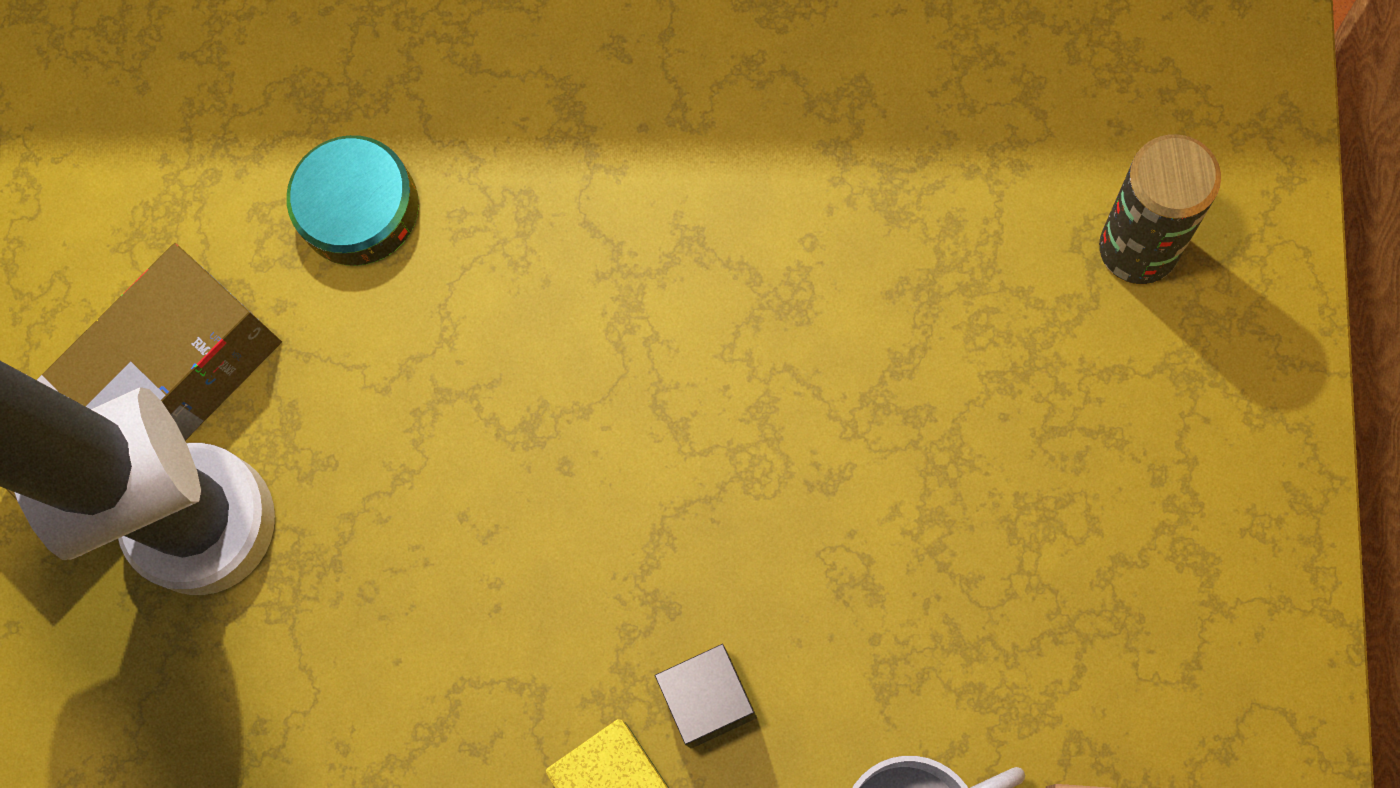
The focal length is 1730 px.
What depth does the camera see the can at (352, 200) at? 1165 millimeters
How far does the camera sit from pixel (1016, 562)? 1105 millimeters
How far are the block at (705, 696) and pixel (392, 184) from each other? 404 millimeters
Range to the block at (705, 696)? 1053 millimeters
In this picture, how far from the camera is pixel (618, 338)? 1163 millimeters
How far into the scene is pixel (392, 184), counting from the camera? 1166 millimeters
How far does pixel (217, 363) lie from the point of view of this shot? 1127 millimeters
